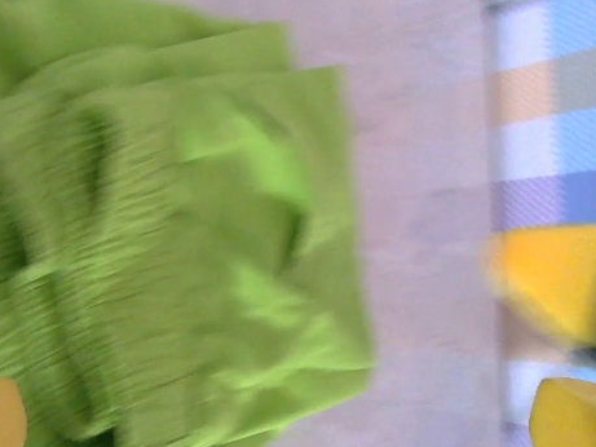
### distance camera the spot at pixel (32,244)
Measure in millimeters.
Its depth is about 207 millimeters.

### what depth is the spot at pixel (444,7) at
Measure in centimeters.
65.3 centimeters, roughly.

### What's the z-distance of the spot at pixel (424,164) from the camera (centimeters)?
About 57.4 centimeters.

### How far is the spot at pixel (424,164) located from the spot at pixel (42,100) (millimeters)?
Approximately 442 millimeters.

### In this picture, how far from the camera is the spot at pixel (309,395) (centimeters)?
It's roughly 31.8 centimeters from the lens.

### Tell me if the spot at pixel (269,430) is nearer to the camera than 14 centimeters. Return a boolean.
false

